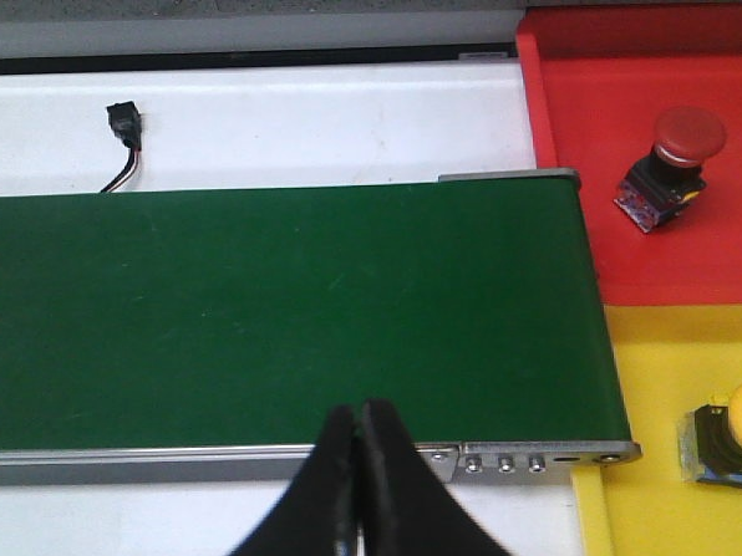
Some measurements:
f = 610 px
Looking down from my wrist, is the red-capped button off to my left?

no

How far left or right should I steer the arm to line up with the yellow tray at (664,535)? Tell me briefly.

About 0.152m right.

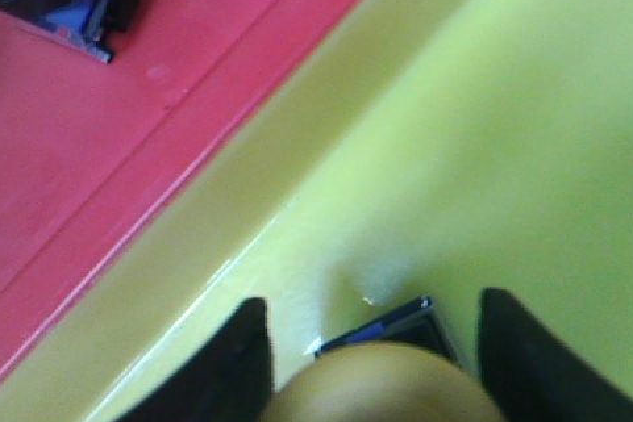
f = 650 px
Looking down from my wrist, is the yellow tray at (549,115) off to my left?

no

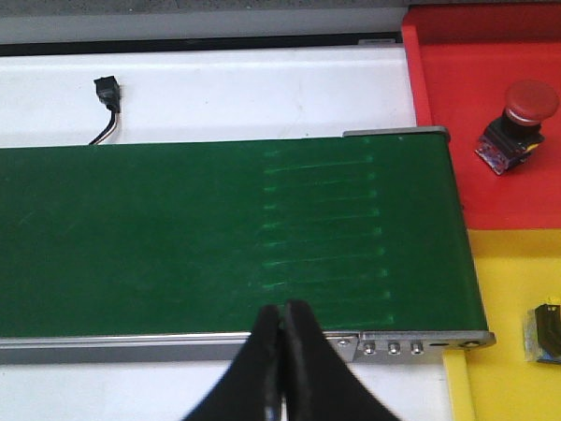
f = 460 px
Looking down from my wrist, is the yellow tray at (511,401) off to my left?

no

